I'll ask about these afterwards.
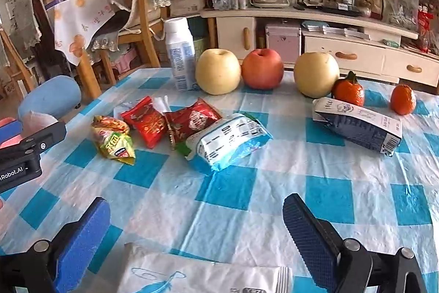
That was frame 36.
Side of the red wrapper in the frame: left.
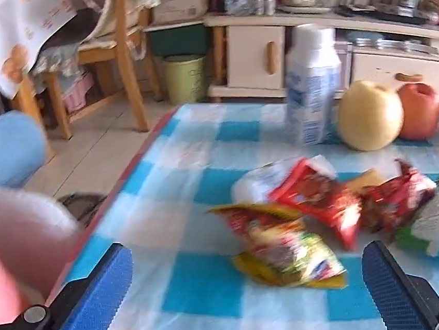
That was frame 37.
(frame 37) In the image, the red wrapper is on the right.
